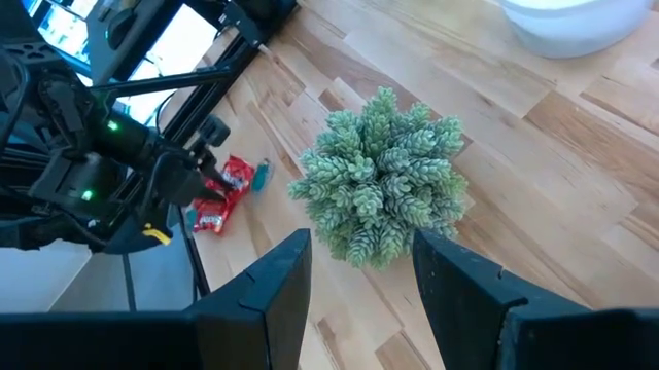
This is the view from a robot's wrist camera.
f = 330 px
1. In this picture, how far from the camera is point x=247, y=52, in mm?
Point x=247, y=52 sits about 630 mm away.
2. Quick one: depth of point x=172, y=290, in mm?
That's 2023 mm.
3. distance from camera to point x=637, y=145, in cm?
26.8 cm from the camera.
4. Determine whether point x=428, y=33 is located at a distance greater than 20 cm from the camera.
Yes.
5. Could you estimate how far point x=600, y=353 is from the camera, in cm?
Around 4.0 cm.
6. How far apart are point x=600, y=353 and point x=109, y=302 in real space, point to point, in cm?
About 303.0 cm apart.
